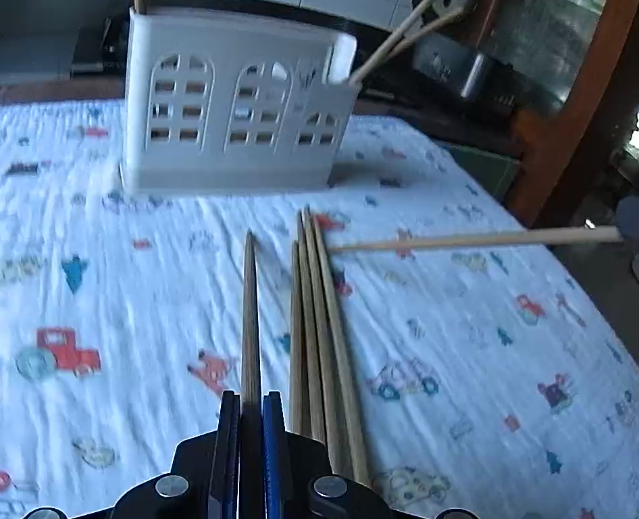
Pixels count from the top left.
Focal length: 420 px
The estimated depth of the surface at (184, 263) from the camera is 260 mm.
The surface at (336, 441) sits 191 mm from the camera.
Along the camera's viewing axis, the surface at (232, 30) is 252 mm out.
